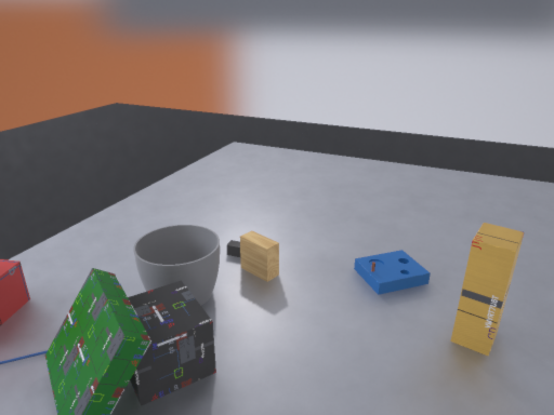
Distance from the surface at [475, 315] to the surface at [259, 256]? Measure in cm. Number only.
31.4
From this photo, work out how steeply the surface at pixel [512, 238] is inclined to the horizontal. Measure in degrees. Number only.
0
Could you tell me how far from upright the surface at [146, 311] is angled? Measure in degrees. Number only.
90
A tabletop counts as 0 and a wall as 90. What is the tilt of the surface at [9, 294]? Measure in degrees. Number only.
90
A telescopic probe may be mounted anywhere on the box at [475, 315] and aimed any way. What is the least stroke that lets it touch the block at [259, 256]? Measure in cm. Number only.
27.1
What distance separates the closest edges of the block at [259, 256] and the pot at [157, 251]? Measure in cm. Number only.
5.1
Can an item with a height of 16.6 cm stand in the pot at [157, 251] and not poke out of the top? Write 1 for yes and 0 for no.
0
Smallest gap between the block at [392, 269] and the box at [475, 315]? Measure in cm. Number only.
8.6
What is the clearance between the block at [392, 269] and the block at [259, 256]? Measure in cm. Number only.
12.6
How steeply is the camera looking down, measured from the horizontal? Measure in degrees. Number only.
24
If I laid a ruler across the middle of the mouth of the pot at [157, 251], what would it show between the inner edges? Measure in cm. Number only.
11.6
